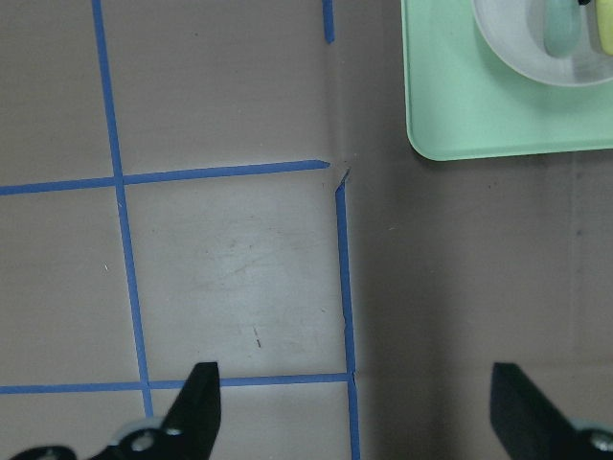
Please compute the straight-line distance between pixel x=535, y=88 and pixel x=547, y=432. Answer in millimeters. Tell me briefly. The vector from pixel x=535, y=88 to pixel x=547, y=432 has a length of 429 mm.
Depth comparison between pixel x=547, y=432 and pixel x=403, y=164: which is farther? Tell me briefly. When pixel x=547, y=432 and pixel x=403, y=164 are compared by camera distance, the farther is pixel x=403, y=164.
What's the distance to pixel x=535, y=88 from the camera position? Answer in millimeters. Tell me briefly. The z-distance from the camera to pixel x=535, y=88 is 449 mm.
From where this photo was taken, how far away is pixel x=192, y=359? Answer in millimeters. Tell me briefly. The depth of pixel x=192, y=359 is 519 mm.
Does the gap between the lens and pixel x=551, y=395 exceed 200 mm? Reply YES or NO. YES.
